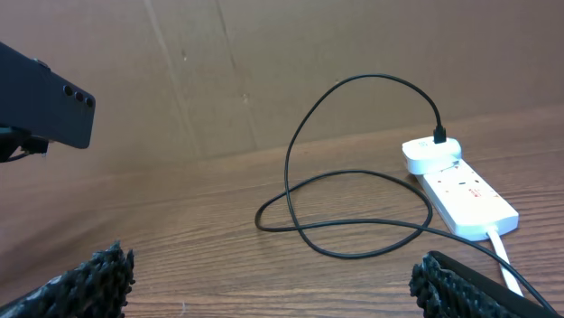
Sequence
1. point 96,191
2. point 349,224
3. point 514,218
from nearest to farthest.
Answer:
point 514,218 → point 349,224 → point 96,191

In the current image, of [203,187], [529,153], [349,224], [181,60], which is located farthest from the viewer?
[181,60]

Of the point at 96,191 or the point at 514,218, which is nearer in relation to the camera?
the point at 514,218

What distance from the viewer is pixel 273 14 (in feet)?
1.767

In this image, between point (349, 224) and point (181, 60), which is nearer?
point (349, 224)

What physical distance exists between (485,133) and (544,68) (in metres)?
0.170

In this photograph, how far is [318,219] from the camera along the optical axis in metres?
0.397

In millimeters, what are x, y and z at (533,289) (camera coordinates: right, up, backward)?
(203, -105, -235)

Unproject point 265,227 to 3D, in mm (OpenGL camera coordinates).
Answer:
(-23, -95, -407)

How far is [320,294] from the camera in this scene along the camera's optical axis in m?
0.292

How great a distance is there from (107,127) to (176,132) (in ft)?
0.560

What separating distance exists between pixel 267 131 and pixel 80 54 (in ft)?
1.411

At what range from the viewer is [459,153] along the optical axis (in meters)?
0.378

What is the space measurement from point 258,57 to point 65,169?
1.931ft

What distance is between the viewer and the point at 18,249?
506 mm

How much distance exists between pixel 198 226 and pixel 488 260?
1.199 ft

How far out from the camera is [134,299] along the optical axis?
0.342m

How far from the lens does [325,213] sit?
0.404 m

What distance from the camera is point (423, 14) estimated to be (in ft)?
1.662

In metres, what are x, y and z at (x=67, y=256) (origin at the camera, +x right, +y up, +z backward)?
(-0.335, -0.151, -0.452)

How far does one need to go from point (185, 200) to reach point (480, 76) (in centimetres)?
58.6

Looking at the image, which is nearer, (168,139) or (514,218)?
(514,218)

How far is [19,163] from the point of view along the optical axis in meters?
0.761
